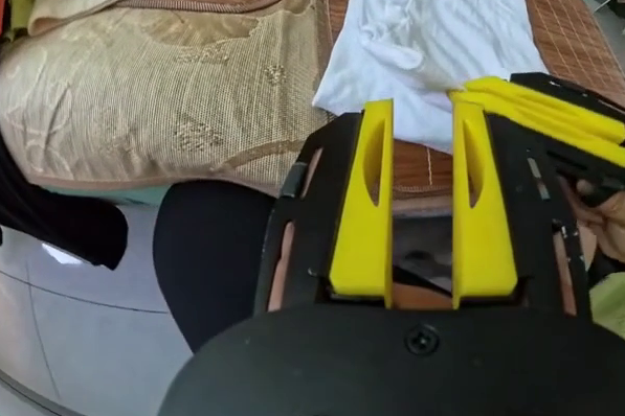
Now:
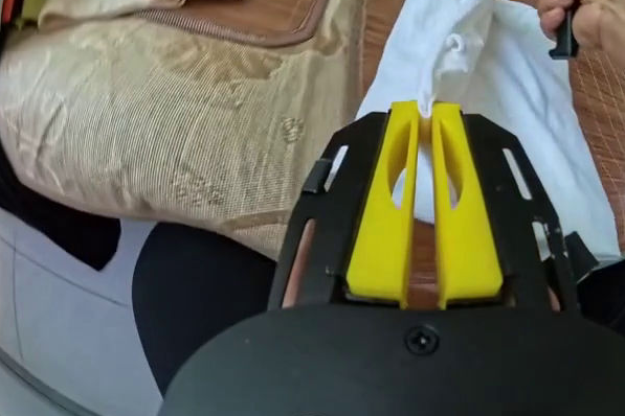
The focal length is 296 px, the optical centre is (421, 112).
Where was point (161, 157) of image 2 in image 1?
[164, 112]
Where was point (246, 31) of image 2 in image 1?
[222, 2]
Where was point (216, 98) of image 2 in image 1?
[205, 56]
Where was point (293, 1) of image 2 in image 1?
out of view
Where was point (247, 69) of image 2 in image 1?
[228, 31]
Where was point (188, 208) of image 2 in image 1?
[193, 154]
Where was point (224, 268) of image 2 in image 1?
[230, 210]
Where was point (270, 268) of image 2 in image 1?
[271, 203]
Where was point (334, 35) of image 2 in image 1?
out of view
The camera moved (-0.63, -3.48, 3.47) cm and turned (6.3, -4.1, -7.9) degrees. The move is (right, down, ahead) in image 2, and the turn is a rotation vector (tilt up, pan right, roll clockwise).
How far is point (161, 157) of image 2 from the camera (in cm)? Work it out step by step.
Same point in image 1: (164, 112)
Lens distortion: too large to triangulate
Estimated depth ≈ 14.9 cm
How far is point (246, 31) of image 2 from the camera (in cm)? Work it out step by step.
Same point in image 1: (222, 2)
Lens distortion: too large to triangulate
Estimated depth ≈ 25.0 cm
